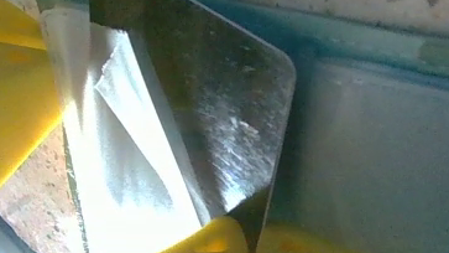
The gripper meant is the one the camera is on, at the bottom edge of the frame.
Q: Say the move that gets the fingers lined up with the dark card seen at (x=208, y=84). In cm, please.
A: left by 0.8, up by 3.0
Q: What's the approach-axis offset to the dark card seen at (x=208, y=84) from the fingertips, in cm?
A: 0.9
